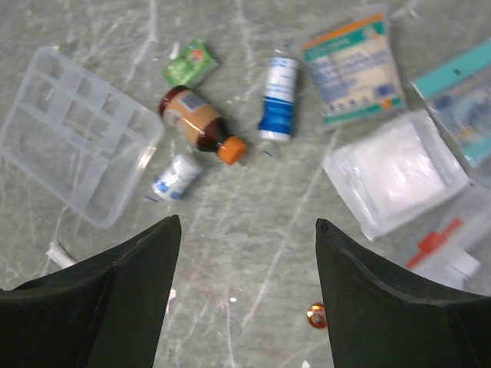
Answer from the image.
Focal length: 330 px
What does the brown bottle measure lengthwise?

approximately 10.3 centimeters

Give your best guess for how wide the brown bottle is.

approximately 4.2 centimeters

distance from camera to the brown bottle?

approximately 34.4 centimeters

